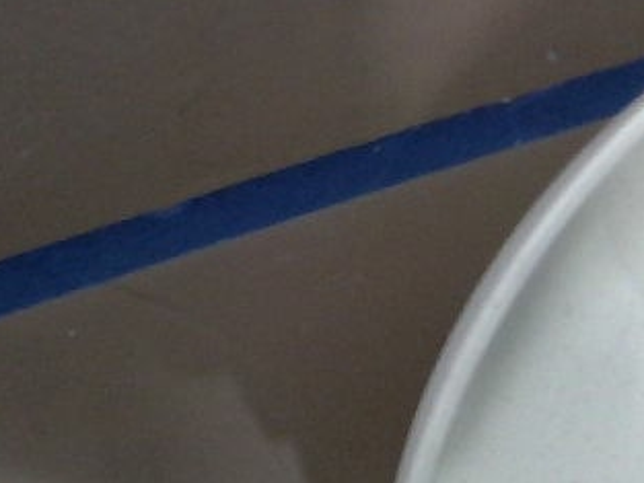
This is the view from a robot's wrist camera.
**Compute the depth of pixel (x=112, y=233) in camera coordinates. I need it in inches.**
7.1 inches.

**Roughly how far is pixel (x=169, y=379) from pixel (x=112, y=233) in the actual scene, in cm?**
3.2 centimeters.

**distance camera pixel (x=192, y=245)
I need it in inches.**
7.3 inches.

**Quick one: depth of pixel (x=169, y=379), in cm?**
18.8 centimeters.

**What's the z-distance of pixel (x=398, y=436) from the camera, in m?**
0.209 meters.

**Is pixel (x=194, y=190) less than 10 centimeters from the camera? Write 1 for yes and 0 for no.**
0

